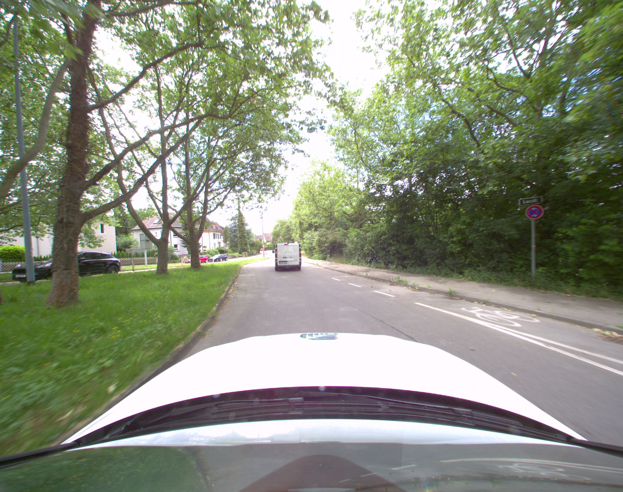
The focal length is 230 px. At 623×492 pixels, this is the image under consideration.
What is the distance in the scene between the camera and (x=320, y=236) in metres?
27.0

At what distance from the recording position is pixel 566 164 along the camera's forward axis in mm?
4855

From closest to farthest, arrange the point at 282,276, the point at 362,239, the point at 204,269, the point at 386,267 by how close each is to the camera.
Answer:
the point at 282,276 < the point at 386,267 < the point at 204,269 < the point at 362,239

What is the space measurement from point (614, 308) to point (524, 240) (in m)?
3.46

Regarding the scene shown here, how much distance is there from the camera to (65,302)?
549 cm

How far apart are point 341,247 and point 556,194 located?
1833cm

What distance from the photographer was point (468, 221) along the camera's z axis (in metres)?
9.34

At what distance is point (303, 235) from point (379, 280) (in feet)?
91.8

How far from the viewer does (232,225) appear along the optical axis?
7932cm

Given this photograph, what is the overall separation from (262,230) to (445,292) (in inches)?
1595

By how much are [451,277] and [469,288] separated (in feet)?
7.07

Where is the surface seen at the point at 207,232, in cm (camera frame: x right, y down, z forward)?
(-2979, -317, 6425)

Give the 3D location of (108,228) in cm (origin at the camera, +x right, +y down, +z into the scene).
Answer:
(-3316, -248, 3729)

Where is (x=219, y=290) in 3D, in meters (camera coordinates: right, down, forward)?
(-2.94, 1.39, 7.10)

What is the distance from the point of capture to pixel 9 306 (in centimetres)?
557

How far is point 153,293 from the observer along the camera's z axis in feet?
22.4

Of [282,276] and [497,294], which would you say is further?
[282,276]

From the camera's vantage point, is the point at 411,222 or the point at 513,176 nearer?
the point at 513,176

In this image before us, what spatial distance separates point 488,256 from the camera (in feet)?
29.4

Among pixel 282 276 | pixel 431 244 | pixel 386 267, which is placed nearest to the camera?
pixel 431 244

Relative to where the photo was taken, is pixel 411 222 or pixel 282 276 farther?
pixel 411 222

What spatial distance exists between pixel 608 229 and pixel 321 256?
71.3 feet

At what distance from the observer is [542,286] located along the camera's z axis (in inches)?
268
